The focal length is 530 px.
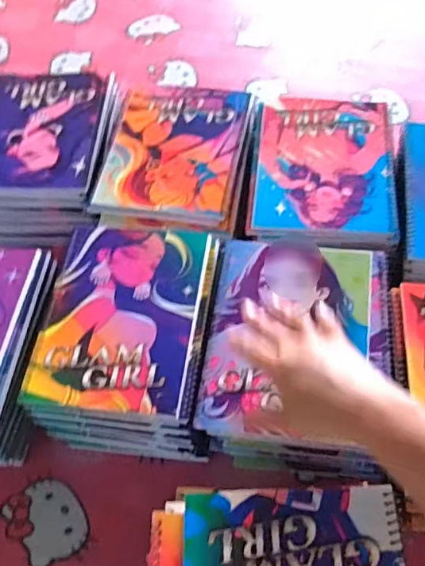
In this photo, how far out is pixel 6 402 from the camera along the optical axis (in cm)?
48.2

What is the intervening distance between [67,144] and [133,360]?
0.297m

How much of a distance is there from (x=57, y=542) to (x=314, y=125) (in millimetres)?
526

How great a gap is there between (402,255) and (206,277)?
0.205 m

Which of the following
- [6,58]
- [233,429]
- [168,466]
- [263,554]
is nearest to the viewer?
[263,554]

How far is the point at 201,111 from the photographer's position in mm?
658

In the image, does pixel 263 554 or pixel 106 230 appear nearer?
pixel 263 554

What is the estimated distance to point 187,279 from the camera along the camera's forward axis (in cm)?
52.5

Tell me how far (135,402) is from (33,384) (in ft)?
0.315

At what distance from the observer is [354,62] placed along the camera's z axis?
856 millimetres

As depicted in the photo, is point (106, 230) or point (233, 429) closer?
point (233, 429)

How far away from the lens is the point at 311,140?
0.618m

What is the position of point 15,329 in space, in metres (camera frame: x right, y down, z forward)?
(-0.188, 0.049, 0.512)

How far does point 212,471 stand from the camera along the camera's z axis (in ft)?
1.689

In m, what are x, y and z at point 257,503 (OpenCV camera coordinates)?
(0.033, 0.158, 0.356)

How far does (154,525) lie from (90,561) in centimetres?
16.1

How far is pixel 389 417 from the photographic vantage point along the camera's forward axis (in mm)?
321

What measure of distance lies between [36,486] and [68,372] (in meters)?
0.137

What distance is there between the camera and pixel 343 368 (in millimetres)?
362

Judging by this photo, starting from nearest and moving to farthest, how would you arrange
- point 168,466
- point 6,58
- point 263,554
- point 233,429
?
point 263,554, point 233,429, point 168,466, point 6,58

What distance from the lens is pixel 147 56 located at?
881mm

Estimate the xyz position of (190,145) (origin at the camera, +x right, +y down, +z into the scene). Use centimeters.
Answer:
(-2.4, -15.3, 63.1)
